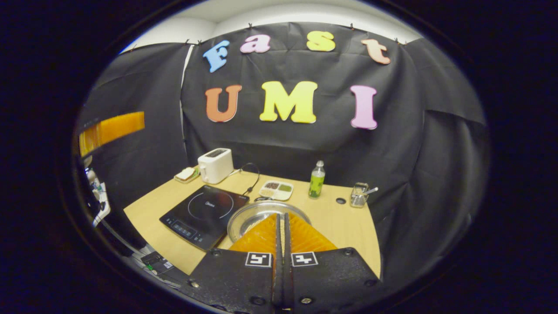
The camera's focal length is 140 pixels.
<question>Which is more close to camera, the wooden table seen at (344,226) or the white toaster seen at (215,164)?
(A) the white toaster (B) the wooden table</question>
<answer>B</answer>
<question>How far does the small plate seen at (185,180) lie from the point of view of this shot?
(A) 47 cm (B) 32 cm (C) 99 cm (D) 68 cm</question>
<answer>D</answer>
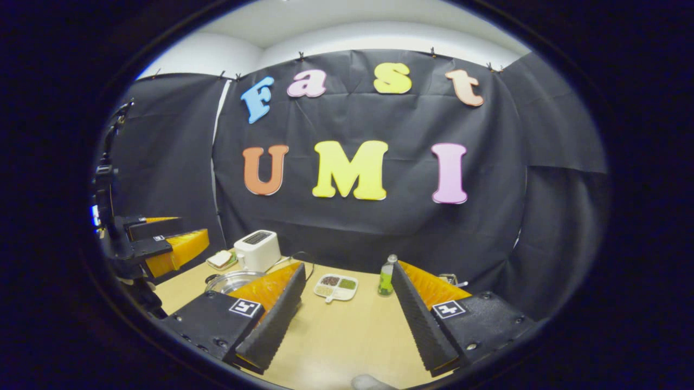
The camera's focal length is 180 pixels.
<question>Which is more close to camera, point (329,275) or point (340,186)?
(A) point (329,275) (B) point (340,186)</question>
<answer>A</answer>
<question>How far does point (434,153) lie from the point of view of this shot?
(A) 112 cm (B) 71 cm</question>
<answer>B</answer>
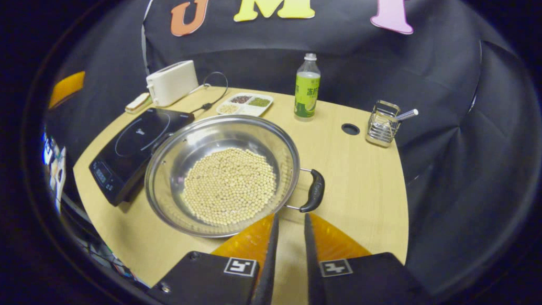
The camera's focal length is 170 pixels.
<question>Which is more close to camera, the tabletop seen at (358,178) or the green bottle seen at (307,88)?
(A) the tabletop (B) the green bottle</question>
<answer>A</answer>
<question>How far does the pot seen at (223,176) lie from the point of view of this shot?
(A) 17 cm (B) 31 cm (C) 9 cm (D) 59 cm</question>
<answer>B</answer>
